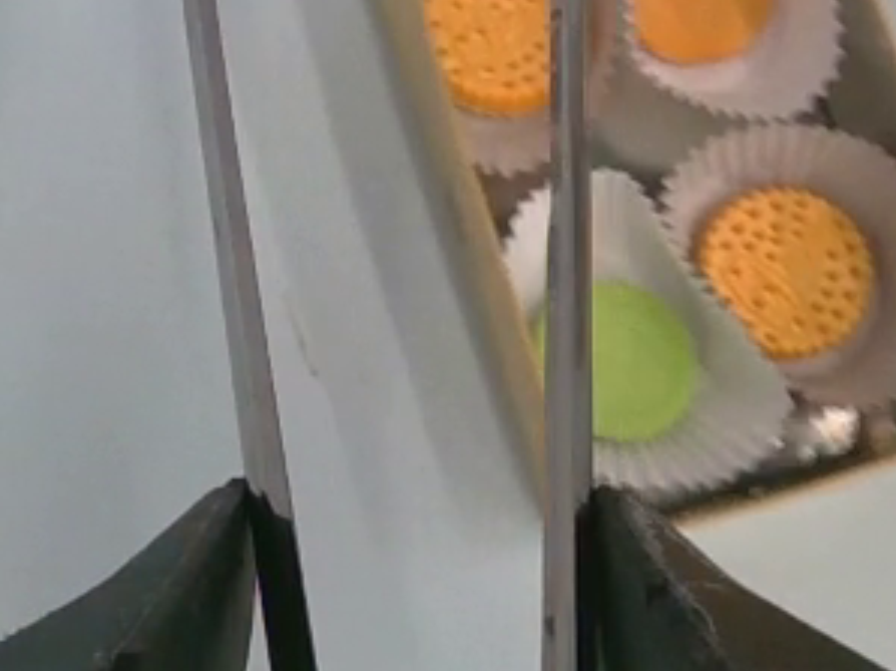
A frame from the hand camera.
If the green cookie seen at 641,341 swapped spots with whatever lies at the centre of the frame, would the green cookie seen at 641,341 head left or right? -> left
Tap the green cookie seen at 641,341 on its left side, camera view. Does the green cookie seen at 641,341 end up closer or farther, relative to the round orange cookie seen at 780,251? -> closer
